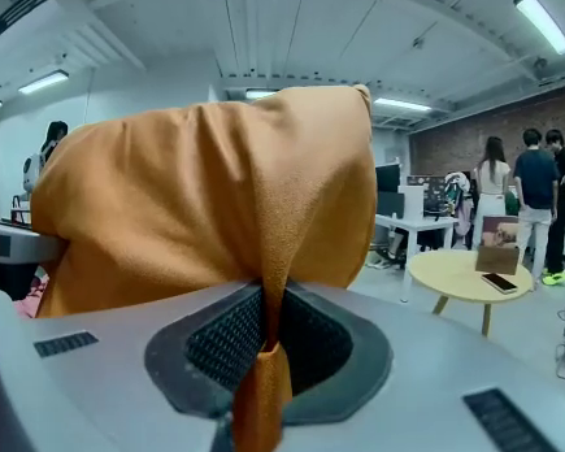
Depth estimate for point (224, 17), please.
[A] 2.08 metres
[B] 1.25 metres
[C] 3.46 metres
[B]

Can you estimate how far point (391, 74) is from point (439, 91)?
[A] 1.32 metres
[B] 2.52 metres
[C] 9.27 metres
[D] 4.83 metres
[A]

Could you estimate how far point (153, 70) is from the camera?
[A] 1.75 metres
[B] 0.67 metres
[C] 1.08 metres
[A]

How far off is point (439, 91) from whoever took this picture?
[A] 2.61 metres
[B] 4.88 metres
[A]

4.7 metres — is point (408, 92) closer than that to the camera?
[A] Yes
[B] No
[A]

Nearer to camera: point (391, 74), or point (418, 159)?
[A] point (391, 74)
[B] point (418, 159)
[A]

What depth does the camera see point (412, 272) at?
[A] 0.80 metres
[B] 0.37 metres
[A]

